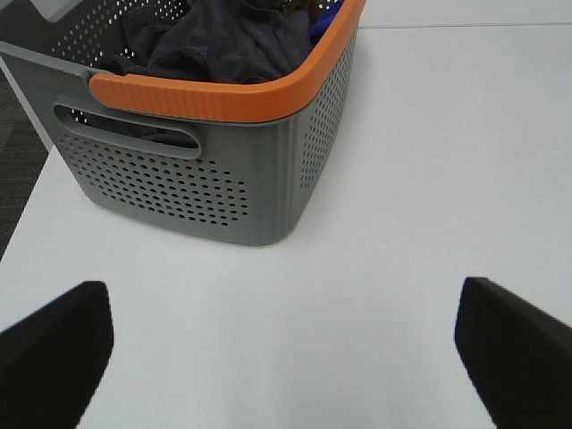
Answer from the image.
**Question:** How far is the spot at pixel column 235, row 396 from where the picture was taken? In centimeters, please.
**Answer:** 34.0 centimeters.

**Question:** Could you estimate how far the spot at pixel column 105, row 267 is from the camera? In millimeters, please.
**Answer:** 416 millimeters.

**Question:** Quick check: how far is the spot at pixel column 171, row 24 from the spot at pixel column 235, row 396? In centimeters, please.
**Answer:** 42.0 centimeters.

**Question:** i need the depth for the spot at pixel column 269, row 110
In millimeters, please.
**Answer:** 279 millimeters.

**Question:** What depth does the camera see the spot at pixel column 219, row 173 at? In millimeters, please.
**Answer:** 342 millimeters.

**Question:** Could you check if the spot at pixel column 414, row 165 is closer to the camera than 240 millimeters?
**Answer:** No.

